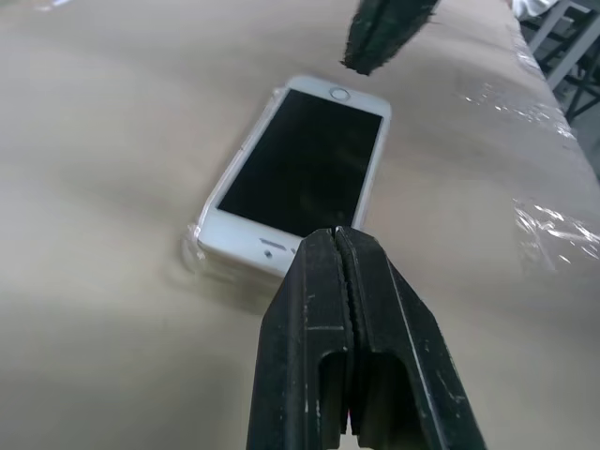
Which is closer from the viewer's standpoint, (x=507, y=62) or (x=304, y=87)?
(x=304, y=87)

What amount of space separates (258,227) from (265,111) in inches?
2.92

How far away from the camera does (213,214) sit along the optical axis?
130mm

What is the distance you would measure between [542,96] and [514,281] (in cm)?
22.4

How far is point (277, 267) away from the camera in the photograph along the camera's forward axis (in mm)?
120

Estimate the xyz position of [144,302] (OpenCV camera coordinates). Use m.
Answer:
(-0.047, 0.023, 0.112)

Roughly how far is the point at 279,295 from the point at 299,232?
0.207 feet

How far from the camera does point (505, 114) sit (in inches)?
10.25

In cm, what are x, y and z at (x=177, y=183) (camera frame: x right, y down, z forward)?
(-4.8, -1.7, 14.4)

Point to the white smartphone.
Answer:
(294, 178)

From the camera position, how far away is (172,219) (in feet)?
0.43

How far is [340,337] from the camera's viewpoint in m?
0.06

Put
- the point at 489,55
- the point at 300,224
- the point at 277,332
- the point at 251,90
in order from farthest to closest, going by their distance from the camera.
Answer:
1. the point at 489,55
2. the point at 251,90
3. the point at 300,224
4. the point at 277,332

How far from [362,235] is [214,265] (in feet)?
0.20

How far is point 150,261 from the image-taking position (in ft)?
0.40

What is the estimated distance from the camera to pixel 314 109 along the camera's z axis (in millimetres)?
182

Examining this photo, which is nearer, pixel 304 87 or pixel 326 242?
pixel 326 242

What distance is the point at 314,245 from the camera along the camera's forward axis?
79mm
